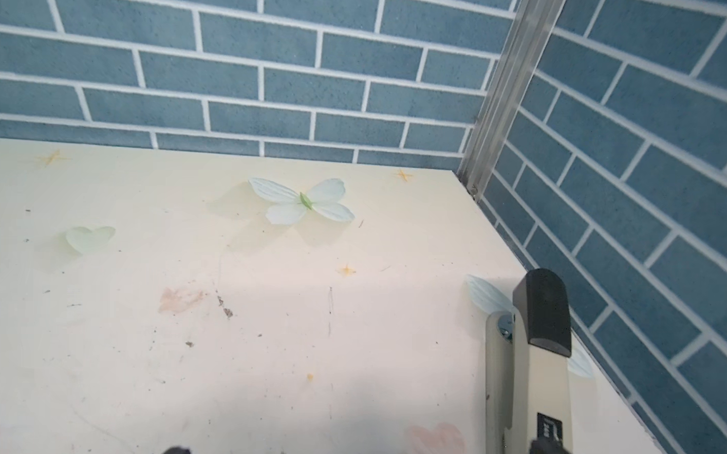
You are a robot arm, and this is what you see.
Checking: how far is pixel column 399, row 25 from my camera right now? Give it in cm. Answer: 39.8 cm.
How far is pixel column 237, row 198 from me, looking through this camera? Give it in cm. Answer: 35.9 cm.
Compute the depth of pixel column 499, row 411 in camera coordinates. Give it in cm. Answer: 21.5 cm.
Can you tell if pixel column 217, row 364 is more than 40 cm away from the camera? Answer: No.
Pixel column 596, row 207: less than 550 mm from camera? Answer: Yes.
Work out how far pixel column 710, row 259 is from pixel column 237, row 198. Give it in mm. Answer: 396 mm.
